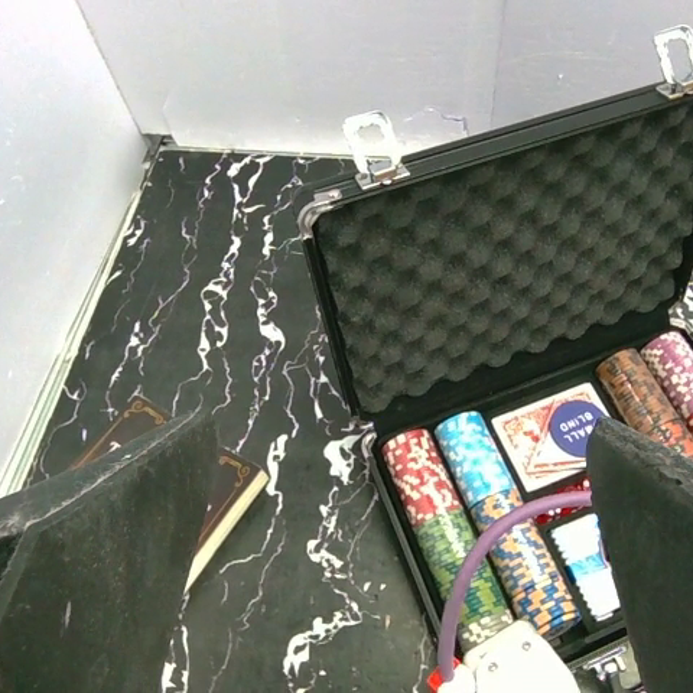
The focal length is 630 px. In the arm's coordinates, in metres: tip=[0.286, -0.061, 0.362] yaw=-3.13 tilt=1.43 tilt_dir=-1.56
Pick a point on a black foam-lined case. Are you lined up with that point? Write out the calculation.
Black foam-lined case: at (501, 260)
Going straight down, the gripper lands at: (405, 632)
Offset right in the image ≈ 0.066 m
Offset up in the image ≈ 0.214 m
Image right, in the arm's axes = (cos(yaw), sin(yaw)) = (cos(-3.13), sin(-3.13)) = (-1.000, -0.012)
Image up, in the arm's axes = (-sin(yaw), cos(yaw)) = (0.012, -1.000)
Move = offset right × image right + offset up × image up = 0.066 × (-1.000, -0.012) + 0.214 × (0.012, -1.000) = (-0.063, -0.215) m
Goal = tip + move = (0.286, -0.061) + (-0.063, -0.215) = (0.223, -0.276) m
Distance to move = √((-0.063)² + (-0.215)²) = 0.224 m
Lined up (within 0.02 m)? 0.224 ≥ 0.02, so no
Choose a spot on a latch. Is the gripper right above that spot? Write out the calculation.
Latch: at (381, 172)
Going straight down, the gripper lands at: (405, 632)
Offset right in the image ≈ -0.012 m
Offset up in the image ≈ 0.201 m
Image right, in the arm's axes = (cos(yaw), sin(yaw)) = (cos(-3.13), sin(-3.13)) = (-1.000, -0.012)
Image up, in the arm's axes = (-sin(yaw), cos(yaw)) = (0.012, -1.000)
Move = offset right × image right + offset up × image up = -0.012 × (-1.000, -0.012) + 0.201 × (0.012, -1.000) = (0.014, -0.201) m
Goal = tip + move = (0.286, -0.061) + (0.014, -0.201) = (0.300, -0.262) m
Distance to move = √(0.014² + (-0.201)²) = 0.201 m
Lined up (within 0.02 m)? 0.201 ≥ 0.02, so no
